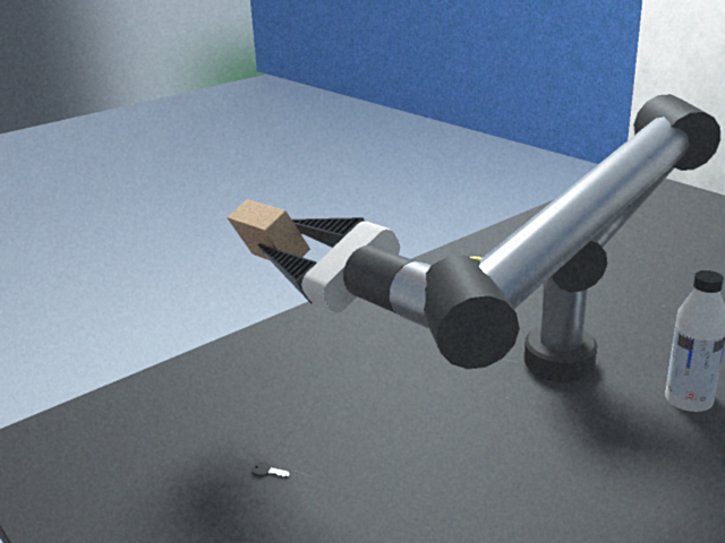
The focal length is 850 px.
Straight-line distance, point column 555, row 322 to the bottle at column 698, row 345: 6.5 inches.
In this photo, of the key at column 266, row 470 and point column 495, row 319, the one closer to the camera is point column 495, row 319.
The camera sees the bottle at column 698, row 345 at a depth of 37.7 inches.
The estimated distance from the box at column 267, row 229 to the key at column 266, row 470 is 10.3 inches.
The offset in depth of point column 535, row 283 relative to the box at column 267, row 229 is -6.7 inches.
